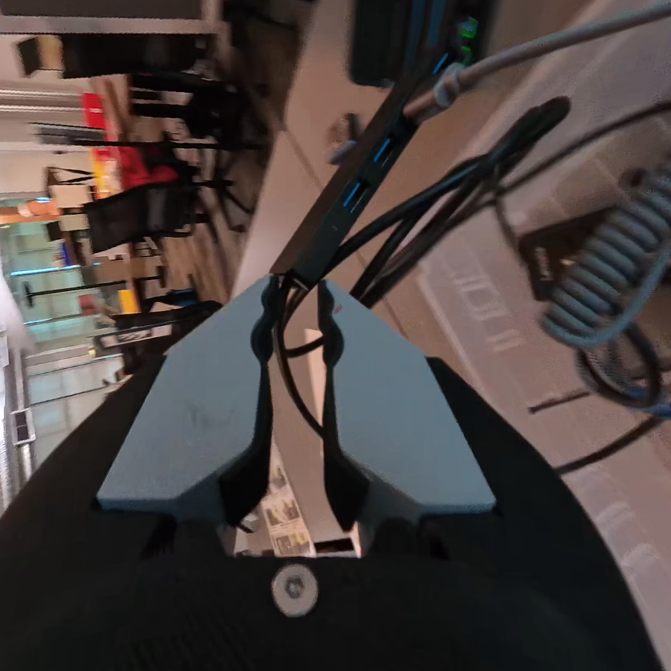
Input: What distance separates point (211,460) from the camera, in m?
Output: About 0.069m
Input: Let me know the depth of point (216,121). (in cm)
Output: About 241.2cm
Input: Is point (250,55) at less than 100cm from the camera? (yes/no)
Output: No
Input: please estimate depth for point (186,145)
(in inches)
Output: About 80.3in
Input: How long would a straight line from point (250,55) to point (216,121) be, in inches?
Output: About 18.0in
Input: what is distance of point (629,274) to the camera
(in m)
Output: About 0.167m
